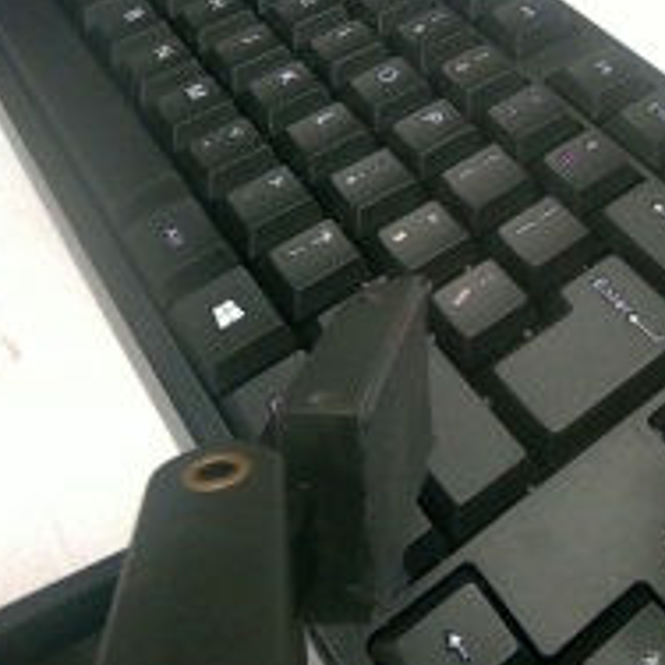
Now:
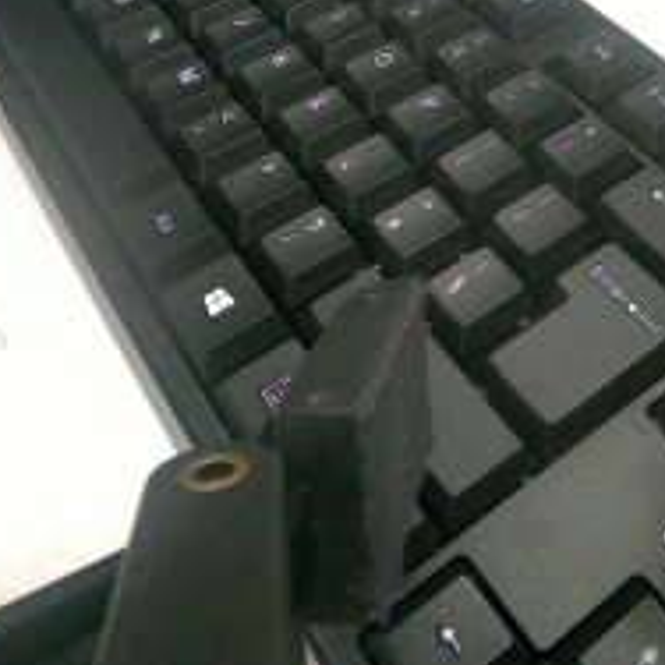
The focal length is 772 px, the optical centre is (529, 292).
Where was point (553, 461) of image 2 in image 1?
[557, 470]
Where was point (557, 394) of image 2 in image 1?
[560, 404]
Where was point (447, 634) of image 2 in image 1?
[454, 641]
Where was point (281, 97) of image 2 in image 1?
[288, 112]
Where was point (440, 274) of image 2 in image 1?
[446, 285]
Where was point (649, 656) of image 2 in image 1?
[652, 661]
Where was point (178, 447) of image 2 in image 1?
[183, 450]
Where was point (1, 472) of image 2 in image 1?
[14, 482]
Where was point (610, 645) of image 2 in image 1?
[613, 650]
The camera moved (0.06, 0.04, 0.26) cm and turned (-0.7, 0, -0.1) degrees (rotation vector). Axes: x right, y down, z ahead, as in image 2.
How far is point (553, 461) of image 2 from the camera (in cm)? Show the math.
Same point in image 1: (557, 470)
Lens distortion: small
Without the rotation = (557, 470) rotated by (0.7, 0, 0.1) degrees = (557, 460)
Disparity in x = 557 - 553 = 4 px, too small to triangulate
Depth: about 12.6 cm
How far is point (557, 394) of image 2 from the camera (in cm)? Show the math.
Same point in image 1: (560, 404)
Lens distortion: small
Without the rotation = (560, 404) rotated by (0.7, 0, 0.1) degrees = (560, 394)
Disparity in x = 560 - 557 = 3 px, too small to triangulate
Depth: about 12.8 cm
